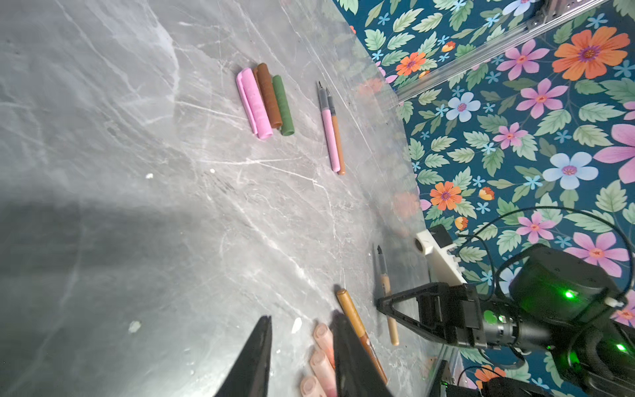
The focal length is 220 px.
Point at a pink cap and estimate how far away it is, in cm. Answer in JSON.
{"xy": [245, 80], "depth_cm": 19.3}
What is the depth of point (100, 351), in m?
0.099
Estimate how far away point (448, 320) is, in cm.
27.3
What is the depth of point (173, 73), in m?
0.153
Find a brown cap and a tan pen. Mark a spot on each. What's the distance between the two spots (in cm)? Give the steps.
Brown cap: at (345, 299), depth ≈ 23.8 cm
Tan pen: at (329, 98), depth ≈ 32.1 cm
Offset across the image ≈ 23.8 cm
Depth offset = 32.1 − 23.8 = 8.3 cm
Distance = √(offset across the image² + depth offset²) = √(23.8² + 8.3²) = 25.2 cm
